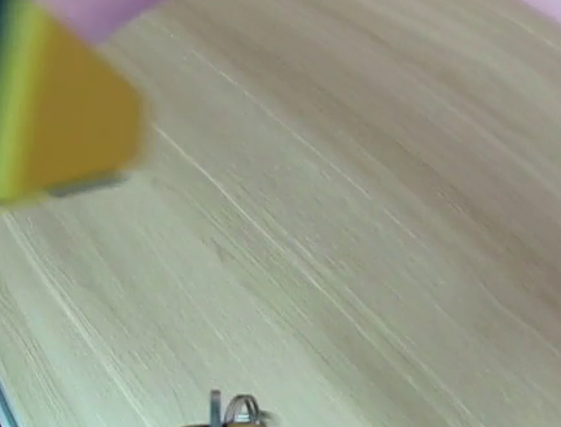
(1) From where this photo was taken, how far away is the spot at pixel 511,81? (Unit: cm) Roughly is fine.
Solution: 52 centimeters
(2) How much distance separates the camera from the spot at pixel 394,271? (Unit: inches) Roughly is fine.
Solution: 17 inches
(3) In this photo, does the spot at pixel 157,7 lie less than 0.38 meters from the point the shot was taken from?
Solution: No
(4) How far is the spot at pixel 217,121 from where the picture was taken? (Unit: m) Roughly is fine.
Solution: 0.55 meters
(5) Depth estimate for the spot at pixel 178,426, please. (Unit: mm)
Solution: 395 millimeters
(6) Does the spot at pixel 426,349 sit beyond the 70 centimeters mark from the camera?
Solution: No
